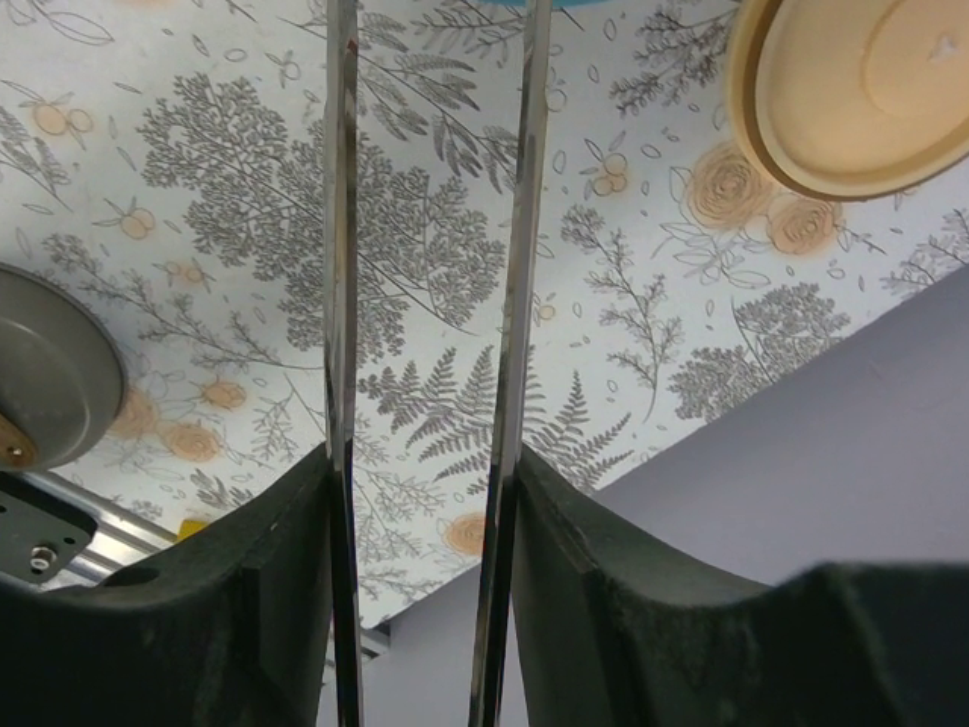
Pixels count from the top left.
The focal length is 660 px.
Give the along-axis distance from the fingertip plane to the cream round lid. Give it in inches. Digits only.
5.8

Relative to the TCP, is the cream round lid off to the right? Reply YES or NO.
YES

